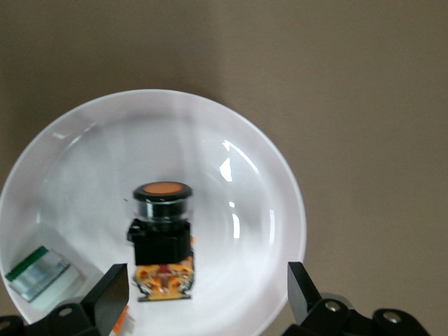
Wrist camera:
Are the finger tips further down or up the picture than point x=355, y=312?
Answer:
Up
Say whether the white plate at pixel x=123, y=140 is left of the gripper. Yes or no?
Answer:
Yes
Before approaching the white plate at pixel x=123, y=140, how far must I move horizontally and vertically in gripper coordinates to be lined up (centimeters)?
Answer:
Left 5.3 cm; up 7.7 cm
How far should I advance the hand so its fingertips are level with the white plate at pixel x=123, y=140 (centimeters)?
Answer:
1.5 cm
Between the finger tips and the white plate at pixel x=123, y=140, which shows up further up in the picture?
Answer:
The white plate at pixel x=123, y=140
